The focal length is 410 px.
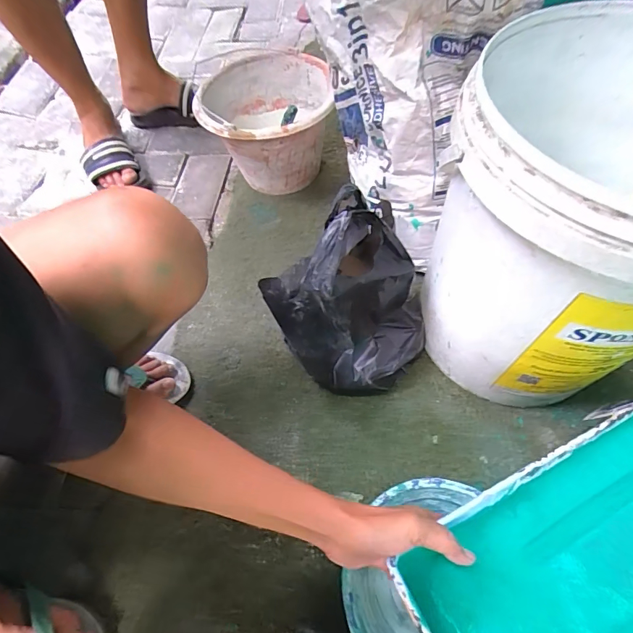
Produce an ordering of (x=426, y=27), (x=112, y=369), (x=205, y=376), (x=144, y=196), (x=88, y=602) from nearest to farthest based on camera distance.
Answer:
(x=112, y=369) < (x=144, y=196) < (x=426, y=27) < (x=88, y=602) < (x=205, y=376)

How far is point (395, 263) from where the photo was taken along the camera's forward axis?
0.478 meters

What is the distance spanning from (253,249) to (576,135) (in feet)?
1.675

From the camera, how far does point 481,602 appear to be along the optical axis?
1.209ft

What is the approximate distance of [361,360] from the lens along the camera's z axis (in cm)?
54.2

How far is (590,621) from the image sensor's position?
1.157ft

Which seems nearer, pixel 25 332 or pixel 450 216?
pixel 25 332

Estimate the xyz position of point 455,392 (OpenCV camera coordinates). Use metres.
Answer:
(0.199, 0.108, 0.580)

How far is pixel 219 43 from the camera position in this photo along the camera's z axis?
1.244m

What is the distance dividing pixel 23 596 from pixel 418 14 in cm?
77.0

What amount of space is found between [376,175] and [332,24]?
0.219 metres

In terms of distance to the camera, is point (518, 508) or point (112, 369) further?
point (518, 508)

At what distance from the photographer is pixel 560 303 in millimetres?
353

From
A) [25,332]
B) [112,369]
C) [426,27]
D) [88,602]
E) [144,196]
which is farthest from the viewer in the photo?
[88,602]

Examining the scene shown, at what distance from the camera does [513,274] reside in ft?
1.209

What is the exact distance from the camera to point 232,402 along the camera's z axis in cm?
58.8

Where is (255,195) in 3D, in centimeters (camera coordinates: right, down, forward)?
(-12.4, -24.6, 82.3)

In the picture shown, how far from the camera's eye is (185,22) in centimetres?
130.0

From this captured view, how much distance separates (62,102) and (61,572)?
106.2cm

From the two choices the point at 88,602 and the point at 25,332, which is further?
the point at 88,602

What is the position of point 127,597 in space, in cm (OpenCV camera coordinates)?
(-22.2, 33.1, 47.7)

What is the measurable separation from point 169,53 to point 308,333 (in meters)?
1.155

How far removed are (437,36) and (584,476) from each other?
0.485 metres
